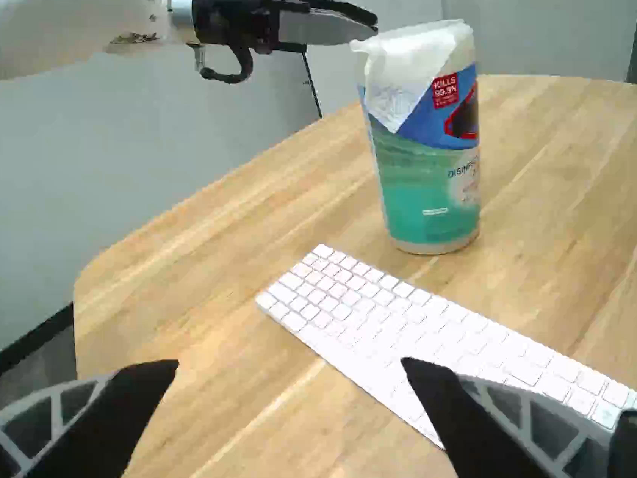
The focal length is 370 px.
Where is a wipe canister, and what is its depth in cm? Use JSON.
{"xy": [416, 71], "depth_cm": 26.8}
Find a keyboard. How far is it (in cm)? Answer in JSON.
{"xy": [355, 314], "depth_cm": 35.7}
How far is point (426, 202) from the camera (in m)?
0.350
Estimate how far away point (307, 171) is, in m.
0.655
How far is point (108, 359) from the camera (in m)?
0.427
